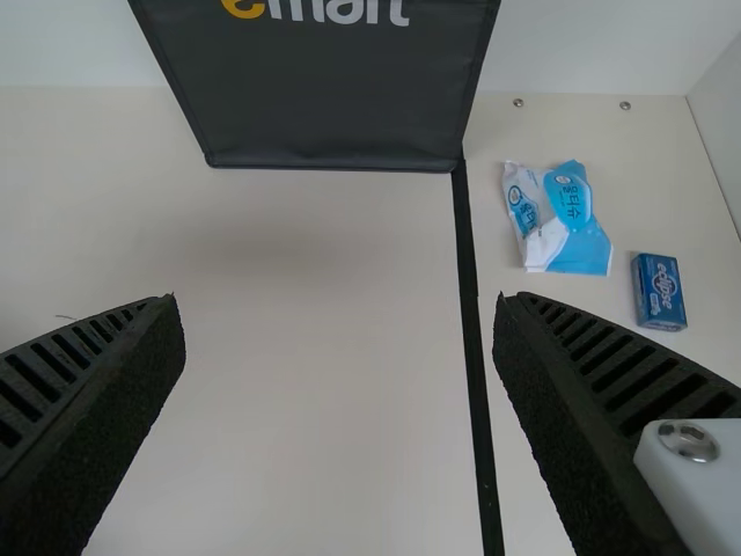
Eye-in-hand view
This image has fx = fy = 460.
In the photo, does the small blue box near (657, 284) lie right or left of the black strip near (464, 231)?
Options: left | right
right
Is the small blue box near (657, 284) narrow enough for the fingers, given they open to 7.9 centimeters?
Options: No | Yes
Yes
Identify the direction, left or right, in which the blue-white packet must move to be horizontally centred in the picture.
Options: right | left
left
